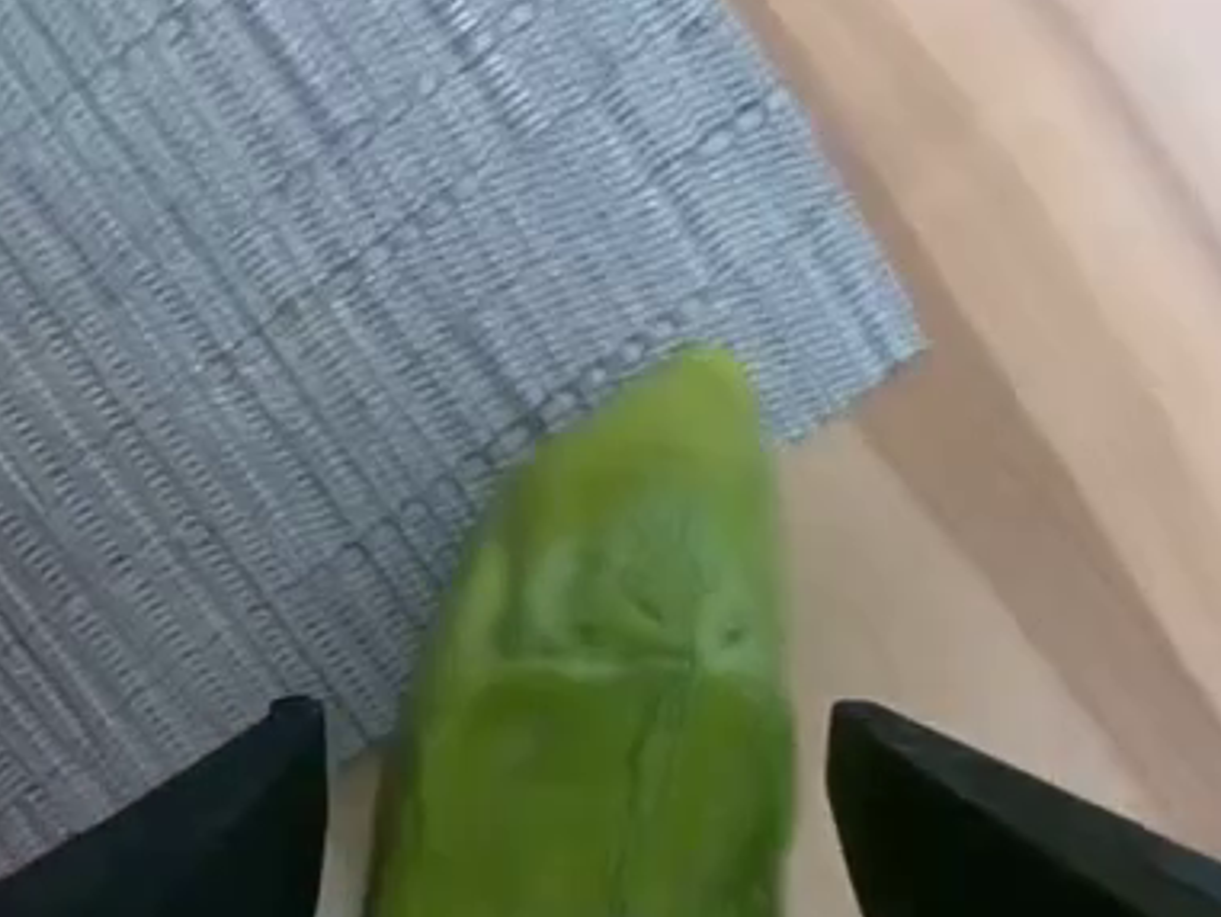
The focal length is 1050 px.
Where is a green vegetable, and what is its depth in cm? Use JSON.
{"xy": [600, 777], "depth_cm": 9.4}
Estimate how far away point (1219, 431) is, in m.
0.120
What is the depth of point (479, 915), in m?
0.095
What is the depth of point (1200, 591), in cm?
12.3
